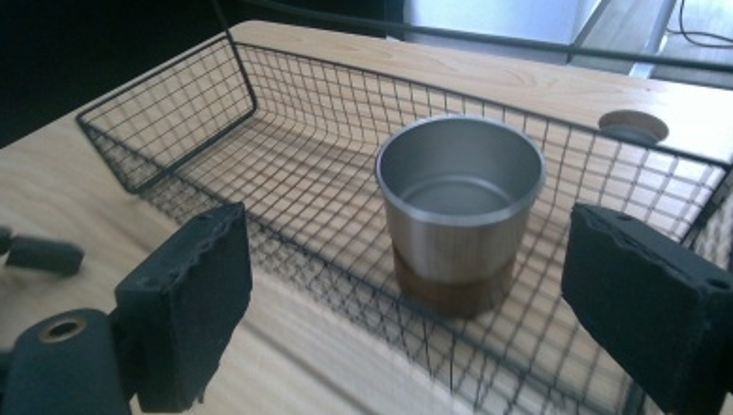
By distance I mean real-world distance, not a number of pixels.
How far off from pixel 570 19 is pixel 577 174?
1598 mm

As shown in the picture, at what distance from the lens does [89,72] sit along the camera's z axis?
3.614 feet

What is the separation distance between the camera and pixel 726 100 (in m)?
0.338

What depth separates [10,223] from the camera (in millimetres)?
347

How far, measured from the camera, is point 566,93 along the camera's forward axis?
37.6 cm

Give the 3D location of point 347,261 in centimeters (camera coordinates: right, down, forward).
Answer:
(-1.2, 3.5, 26.7)

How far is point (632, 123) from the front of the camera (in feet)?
1.154

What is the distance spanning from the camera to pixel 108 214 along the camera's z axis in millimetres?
337

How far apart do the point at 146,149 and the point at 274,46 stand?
0.241m

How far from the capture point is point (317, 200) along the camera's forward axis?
12.33 inches

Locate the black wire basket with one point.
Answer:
(168, 108)

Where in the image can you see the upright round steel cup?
(460, 210)

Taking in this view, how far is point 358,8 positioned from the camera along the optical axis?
1.450 m

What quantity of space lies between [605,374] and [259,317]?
0.187 m

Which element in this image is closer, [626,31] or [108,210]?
[108,210]

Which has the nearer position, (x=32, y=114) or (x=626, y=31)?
(x=32, y=114)

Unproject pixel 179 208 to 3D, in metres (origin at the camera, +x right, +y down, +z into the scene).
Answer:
(-0.149, 0.001, 0.328)

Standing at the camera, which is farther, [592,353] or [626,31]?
[626,31]

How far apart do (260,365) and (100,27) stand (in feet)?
4.019
